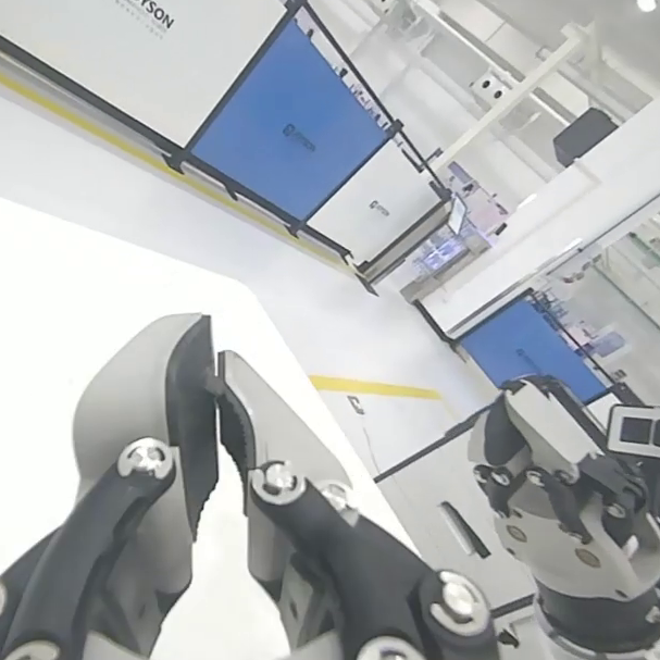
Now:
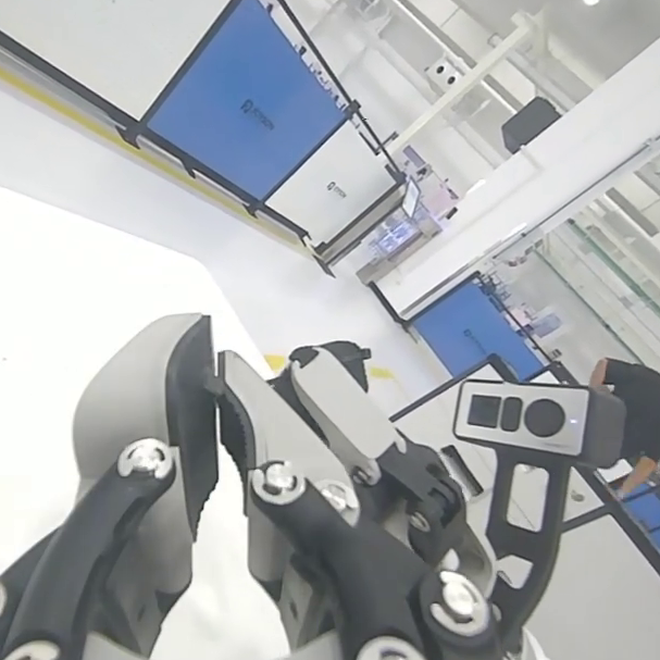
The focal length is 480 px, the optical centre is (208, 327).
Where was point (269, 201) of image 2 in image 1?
[310, 221]
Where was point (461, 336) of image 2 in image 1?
[513, 355]
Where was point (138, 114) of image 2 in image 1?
[183, 142]
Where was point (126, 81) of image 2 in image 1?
[172, 111]
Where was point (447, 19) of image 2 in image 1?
[492, 33]
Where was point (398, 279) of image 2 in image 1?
[444, 297]
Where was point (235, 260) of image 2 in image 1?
[277, 280]
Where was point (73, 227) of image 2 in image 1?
[130, 257]
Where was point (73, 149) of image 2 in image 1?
[121, 176]
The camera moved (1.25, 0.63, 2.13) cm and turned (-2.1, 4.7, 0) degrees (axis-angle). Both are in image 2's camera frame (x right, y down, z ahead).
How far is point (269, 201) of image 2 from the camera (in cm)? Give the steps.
Match in image 1: (310, 221)
Lens distortion: small
With the camera's turn undone = (310, 221) rotated by (2.1, -4.7, 0) degrees = (270, 204)
Parallax in y = 204 − 201 = 3 px, too small to triangulate
Estimated depth ≈ 256.8 cm
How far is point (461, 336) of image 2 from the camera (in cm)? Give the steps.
Match in image 1: (513, 355)
Lens distortion: small
With the camera's turn undone = (513, 355) rotated by (2.1, -4.7, 0) degrees = (460, 336)
Parallax in x = 460 − 461 = -1 px, too small to triangulate
Estimated depth ≈ 325.2 cm
